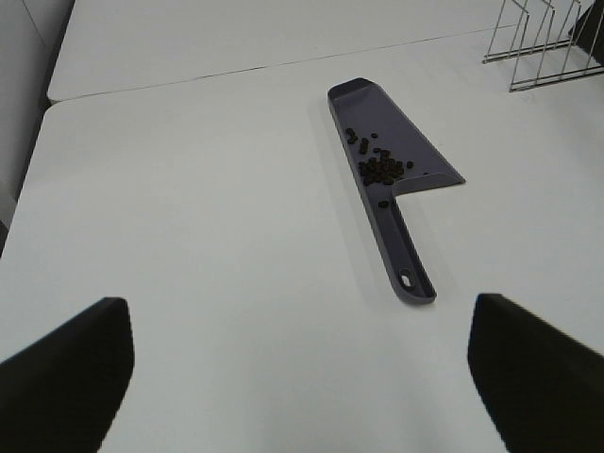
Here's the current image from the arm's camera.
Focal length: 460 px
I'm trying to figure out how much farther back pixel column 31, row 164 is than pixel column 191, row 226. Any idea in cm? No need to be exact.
9

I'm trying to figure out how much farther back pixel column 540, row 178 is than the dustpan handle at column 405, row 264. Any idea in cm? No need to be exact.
7

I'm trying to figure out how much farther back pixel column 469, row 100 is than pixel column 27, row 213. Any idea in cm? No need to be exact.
9

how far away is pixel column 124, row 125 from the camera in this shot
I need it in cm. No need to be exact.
62

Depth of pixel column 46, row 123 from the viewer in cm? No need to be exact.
64

